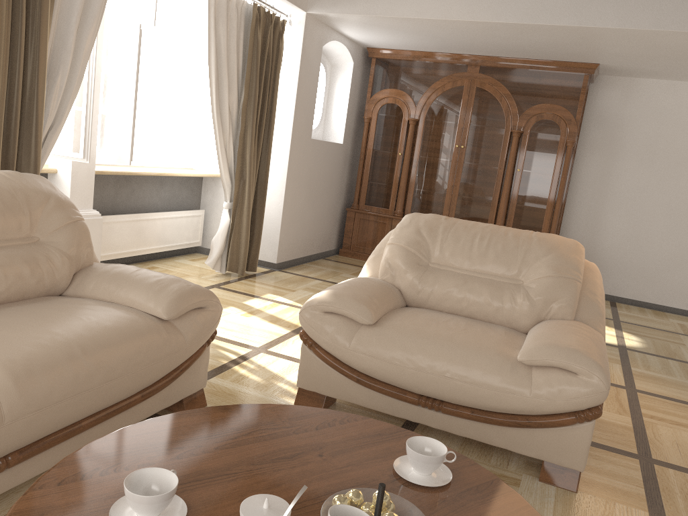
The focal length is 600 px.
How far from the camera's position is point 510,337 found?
2584 mm

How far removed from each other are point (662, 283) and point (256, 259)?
4159mm

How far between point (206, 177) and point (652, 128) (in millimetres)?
4486

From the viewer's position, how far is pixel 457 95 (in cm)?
618

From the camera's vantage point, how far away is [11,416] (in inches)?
63.3

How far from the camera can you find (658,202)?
6.09 m

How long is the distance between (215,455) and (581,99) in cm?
540

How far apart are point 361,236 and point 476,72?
2107 mm

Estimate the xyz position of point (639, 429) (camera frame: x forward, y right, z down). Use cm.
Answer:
(300, 149, 86)

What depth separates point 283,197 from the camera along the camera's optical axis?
17.9ft

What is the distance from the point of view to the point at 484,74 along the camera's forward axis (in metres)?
6.05

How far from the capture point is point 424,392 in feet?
8.08

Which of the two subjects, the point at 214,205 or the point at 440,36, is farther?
the point at 214,205

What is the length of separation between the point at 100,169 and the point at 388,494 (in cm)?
371

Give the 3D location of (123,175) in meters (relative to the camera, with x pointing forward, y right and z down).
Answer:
(4.77, -1.77, -0.66)

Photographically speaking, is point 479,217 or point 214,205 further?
point 479,217

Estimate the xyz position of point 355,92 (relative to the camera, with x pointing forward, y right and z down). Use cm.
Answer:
(651, 12, -181)

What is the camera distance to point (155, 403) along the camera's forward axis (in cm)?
228

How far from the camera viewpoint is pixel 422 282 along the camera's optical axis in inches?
116

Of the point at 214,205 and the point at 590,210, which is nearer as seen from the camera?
the point at 214,205

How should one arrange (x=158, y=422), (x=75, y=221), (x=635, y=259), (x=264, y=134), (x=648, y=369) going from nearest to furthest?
(x=158, y=422) < (x=75, y=221) < (x=648, y=369) < (x=264, y=134) < (x=635, y=259)

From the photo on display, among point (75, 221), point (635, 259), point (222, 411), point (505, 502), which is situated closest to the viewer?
point (505, 502)

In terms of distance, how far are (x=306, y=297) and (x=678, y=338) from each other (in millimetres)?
3180
